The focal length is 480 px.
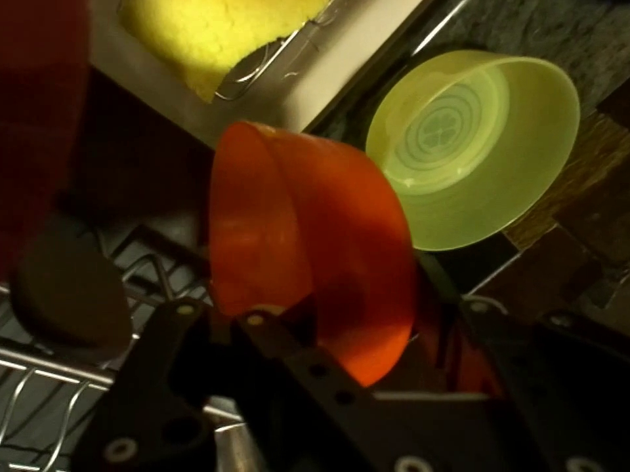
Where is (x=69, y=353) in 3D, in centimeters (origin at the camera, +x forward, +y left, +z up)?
(12.2, 6.4, -3.0)

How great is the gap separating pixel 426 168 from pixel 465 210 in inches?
1.53

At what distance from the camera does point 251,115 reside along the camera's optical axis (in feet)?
1.030

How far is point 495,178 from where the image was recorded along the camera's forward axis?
32.0 centimetres

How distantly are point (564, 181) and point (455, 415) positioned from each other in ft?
0.935

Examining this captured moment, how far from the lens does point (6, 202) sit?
0.267 ft

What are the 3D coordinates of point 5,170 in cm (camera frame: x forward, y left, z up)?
(7.9, 5.3, 1.1)

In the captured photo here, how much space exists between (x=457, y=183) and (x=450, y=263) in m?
0.062

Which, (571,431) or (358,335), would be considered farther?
(358,335)

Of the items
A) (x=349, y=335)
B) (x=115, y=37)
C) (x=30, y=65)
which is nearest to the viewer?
(x=30, y=65)

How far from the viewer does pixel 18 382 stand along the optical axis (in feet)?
0.829

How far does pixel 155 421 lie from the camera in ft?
0.279

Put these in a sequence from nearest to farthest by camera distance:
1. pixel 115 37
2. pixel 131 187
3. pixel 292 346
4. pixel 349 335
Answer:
pixel 292 346 → pixel 349 335 → pixel 131 187 → pixel 115 37

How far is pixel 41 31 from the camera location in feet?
0.250

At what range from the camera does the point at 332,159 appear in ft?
0.567

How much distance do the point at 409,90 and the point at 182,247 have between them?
0.484ft

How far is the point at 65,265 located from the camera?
0.472 feet

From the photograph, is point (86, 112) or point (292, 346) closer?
point (292, 346)

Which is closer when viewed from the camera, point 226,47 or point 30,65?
point 30,65

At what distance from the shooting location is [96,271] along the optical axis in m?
0.154

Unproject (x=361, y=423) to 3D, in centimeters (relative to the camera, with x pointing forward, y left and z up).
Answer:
(7.8, -0.7, -3.0)

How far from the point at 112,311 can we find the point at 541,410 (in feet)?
0.383

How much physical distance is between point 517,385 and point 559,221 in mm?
260
